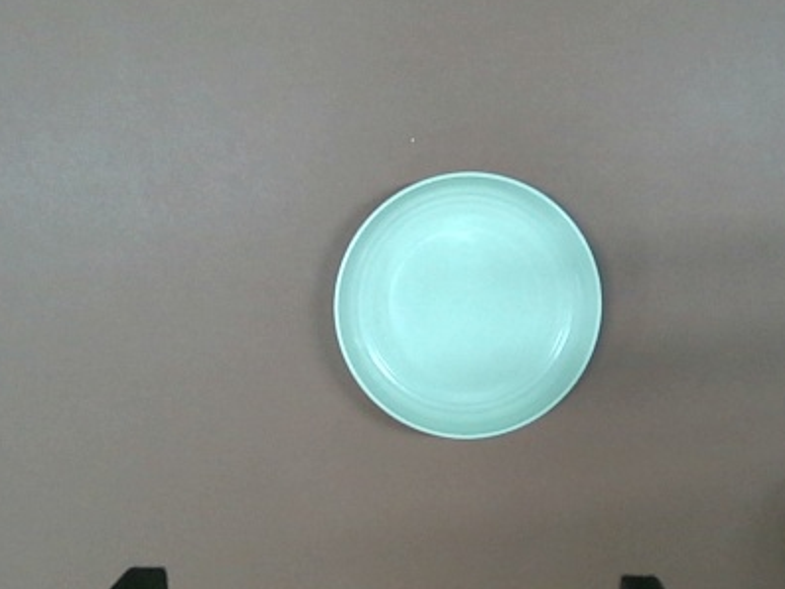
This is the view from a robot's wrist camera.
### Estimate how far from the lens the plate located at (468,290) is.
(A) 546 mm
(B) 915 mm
A

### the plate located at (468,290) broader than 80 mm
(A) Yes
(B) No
A

